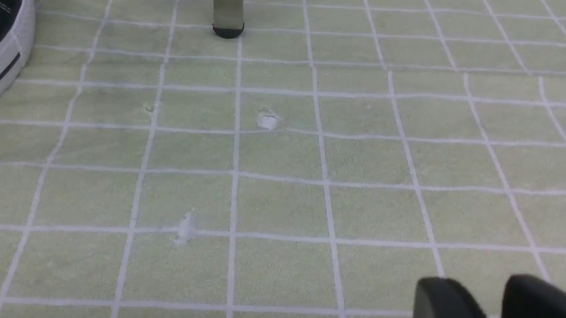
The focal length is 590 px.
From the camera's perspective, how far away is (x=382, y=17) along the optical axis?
0.45 m

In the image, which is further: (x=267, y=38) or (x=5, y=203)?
(x=267, y=38)

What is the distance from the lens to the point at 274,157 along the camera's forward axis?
12.75 inches

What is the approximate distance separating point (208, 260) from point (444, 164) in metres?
0.15

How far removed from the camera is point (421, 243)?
0.29 m

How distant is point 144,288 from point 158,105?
13.1cm

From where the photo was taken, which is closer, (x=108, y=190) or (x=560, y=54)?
(x=108, y=190)

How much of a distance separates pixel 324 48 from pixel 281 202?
0.15 metres

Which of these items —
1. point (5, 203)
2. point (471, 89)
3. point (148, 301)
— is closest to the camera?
point (148, 301)

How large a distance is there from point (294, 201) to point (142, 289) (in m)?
0.09

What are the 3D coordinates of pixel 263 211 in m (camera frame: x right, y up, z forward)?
(-0.010, -0.026, 0.294)

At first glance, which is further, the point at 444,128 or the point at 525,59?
the point at 525,59

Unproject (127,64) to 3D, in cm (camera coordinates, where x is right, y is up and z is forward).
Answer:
(-10.0, 6.0, 37.6)

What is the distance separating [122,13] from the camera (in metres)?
0.42

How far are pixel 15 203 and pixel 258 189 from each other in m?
0.12

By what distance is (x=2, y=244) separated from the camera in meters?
0.26

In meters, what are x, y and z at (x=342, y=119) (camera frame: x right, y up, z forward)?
(0.035, 0.023, 0.355)

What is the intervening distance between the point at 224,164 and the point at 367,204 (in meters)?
0.08

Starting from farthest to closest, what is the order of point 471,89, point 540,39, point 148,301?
1. point 540,39
2. point 471,89
3. point 148,301

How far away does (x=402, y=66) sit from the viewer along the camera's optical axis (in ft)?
1.33

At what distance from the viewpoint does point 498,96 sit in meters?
0.39

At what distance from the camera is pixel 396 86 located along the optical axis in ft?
1.27

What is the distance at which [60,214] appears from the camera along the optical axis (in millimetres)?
279
